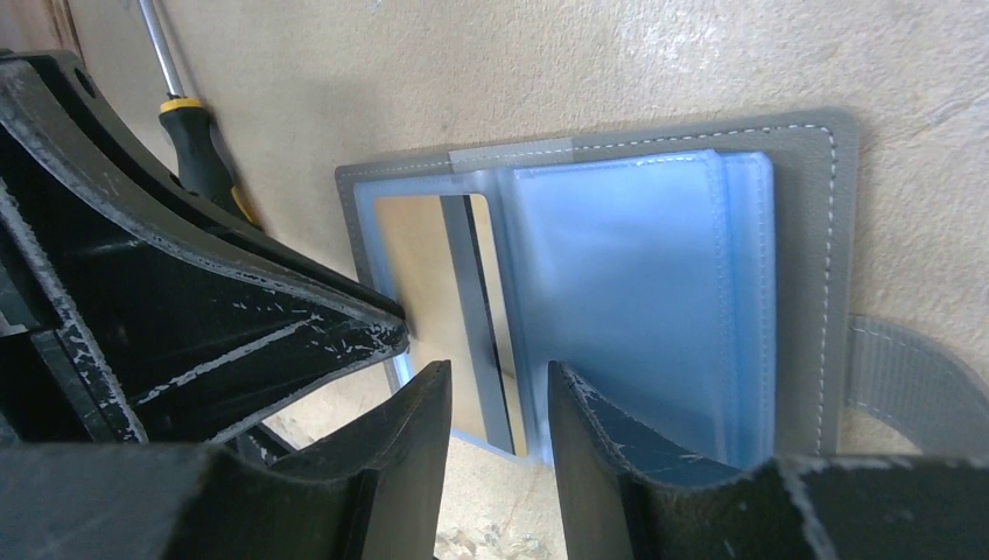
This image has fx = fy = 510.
Relative to the hand, does the screwdriver seen at (x=204, y=174) fall on the left or right?
Left.
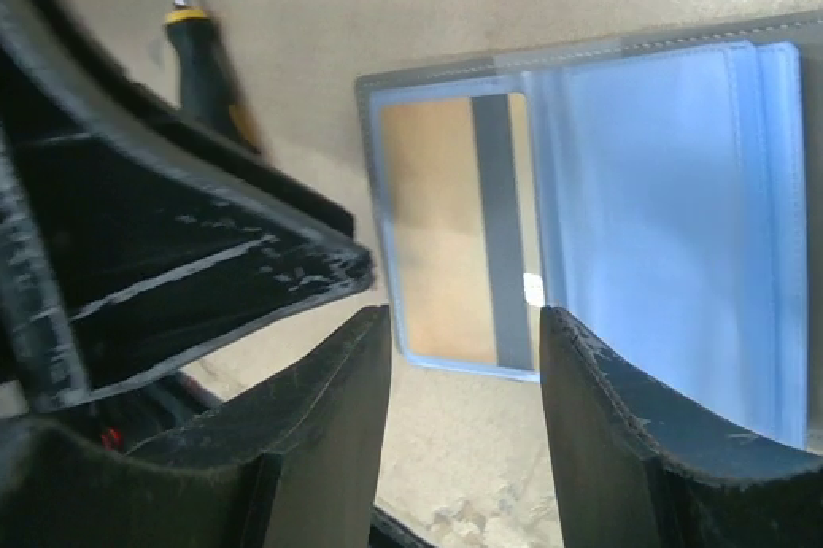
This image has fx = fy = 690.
Relative to the hand, does the screwdriver seen at (x=212, y=102) fall on the left or right?
Left.
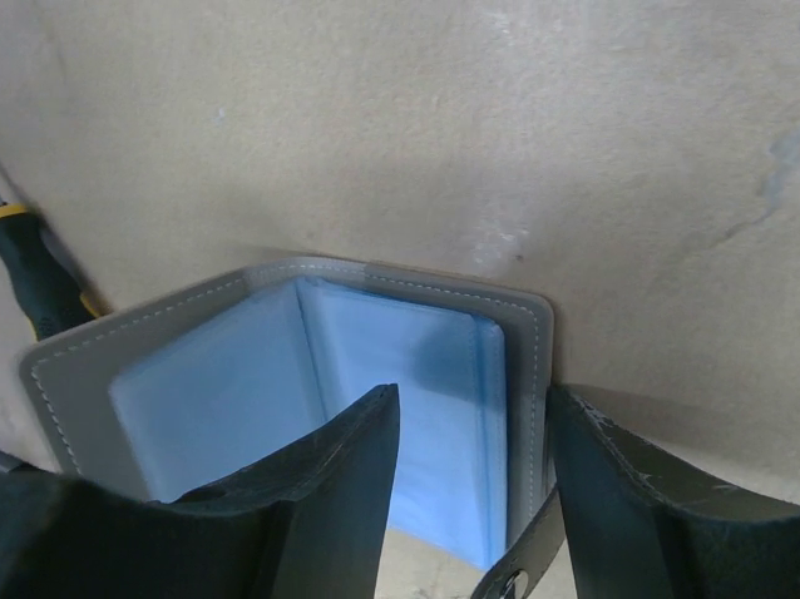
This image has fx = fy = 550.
Relative to the hand, does the screwdriver seen at (x=47, y=291) fall on the left or right?
Left.
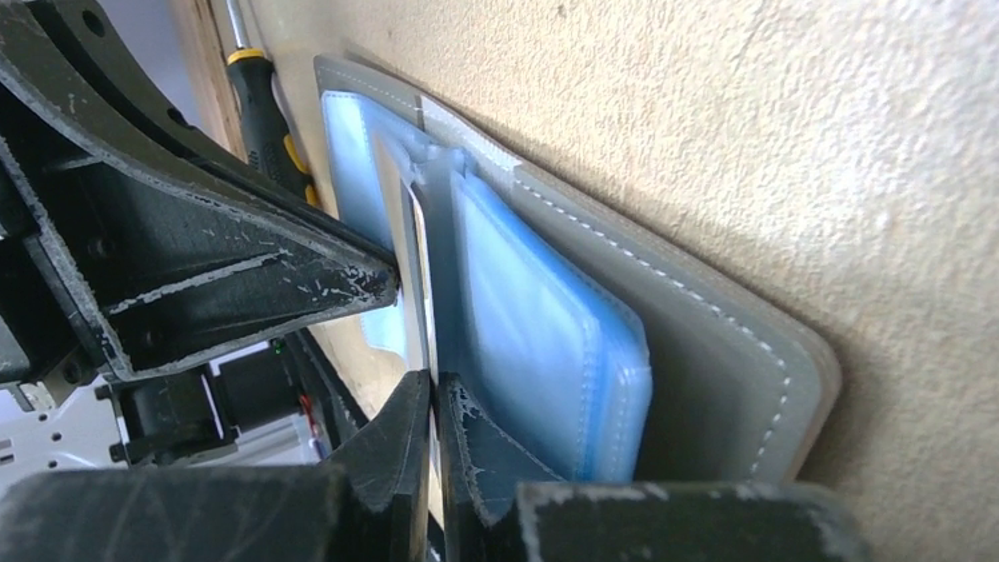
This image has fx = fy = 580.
Relative to the hand, does the card holder seen at (x=746, y=367) fall on the left or right?
Right.
